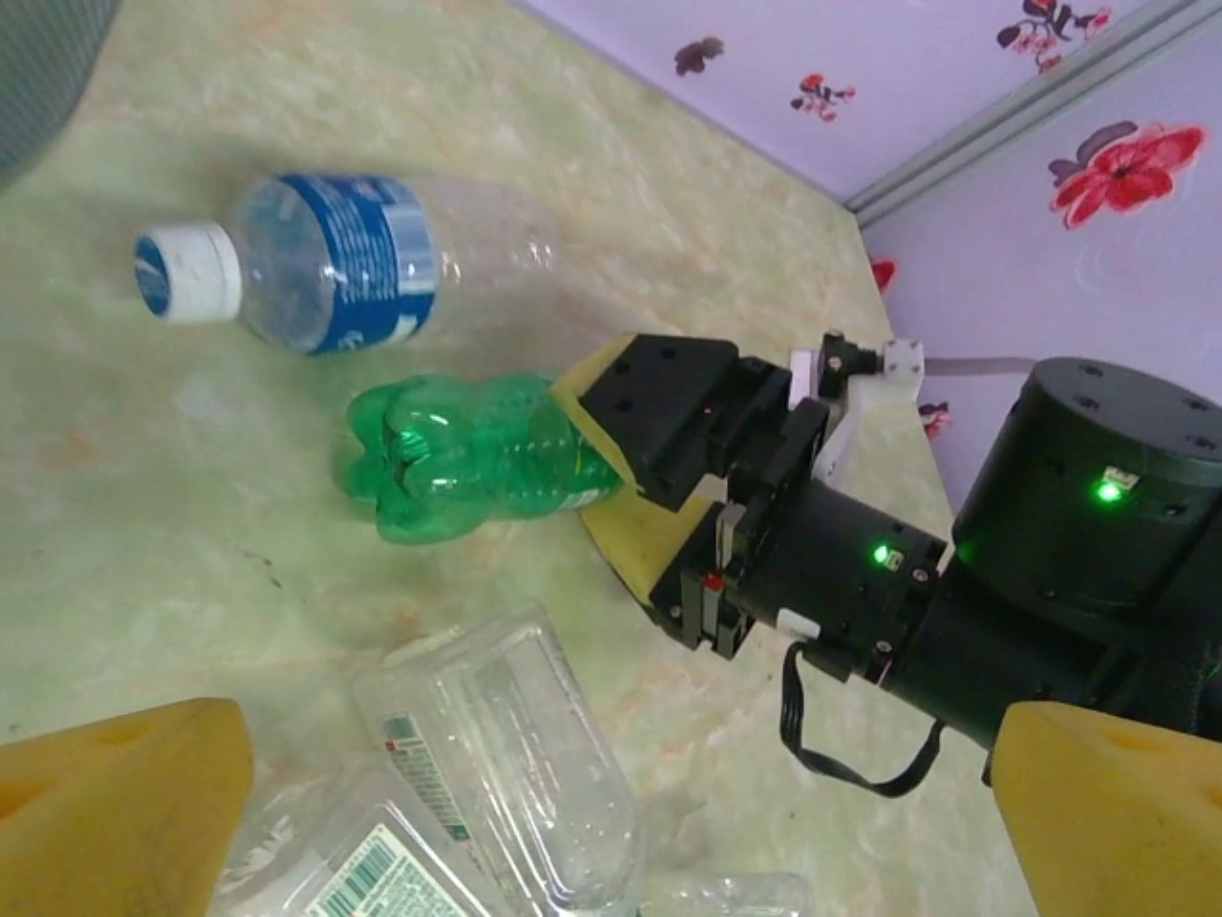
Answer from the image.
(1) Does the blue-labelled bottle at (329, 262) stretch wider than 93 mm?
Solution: nope
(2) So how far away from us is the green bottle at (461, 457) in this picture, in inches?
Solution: The green bottle at (461, 457) sits about 10.5 in away.
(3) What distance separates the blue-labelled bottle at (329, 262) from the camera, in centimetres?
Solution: 24.2 cm or so.
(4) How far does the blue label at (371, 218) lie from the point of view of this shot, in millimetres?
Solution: Approximately 254 mm.
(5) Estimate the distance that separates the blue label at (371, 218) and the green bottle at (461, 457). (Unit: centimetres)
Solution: roughly 8.7 cm
